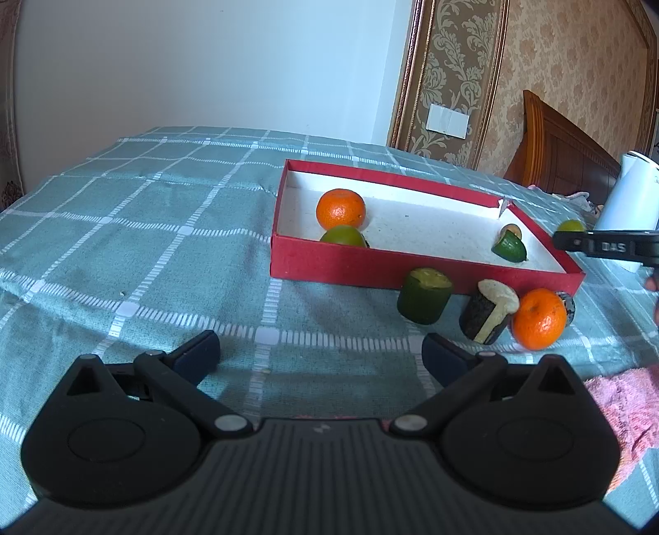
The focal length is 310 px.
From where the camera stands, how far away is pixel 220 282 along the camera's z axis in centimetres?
19.9

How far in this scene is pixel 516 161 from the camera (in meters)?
1.053

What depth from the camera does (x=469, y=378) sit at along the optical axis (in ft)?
0.256

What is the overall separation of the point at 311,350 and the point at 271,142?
50.0 centimetres

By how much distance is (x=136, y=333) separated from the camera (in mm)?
147

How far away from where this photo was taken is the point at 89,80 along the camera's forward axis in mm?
584

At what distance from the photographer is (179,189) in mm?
315

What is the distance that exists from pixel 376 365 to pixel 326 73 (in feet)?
2.886

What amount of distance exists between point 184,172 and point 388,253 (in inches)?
11.68

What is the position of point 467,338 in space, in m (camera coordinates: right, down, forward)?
(0.100, 0.053, 0.188)

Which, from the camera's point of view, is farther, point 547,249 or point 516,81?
point 516,81

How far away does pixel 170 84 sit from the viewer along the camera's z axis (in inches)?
27.08

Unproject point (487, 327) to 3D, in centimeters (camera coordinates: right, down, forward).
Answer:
(10.9, 4.4, 17.8)

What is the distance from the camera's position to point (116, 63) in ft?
1.937

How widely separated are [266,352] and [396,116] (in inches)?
33.89

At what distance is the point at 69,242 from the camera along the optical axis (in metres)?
0.202

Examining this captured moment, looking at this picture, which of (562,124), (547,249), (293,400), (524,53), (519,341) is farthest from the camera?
(562,124)

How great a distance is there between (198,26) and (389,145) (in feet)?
2.203

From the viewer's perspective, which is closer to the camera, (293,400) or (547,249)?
(293,400)

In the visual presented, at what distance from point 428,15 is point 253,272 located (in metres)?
0.936

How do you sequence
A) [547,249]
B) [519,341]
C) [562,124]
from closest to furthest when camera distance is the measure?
[519,341]
[547,249]
[562,124]

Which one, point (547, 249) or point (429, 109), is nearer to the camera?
point (547, 249)

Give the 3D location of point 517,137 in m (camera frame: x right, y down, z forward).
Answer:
(0.854, -0.533, 1.058)
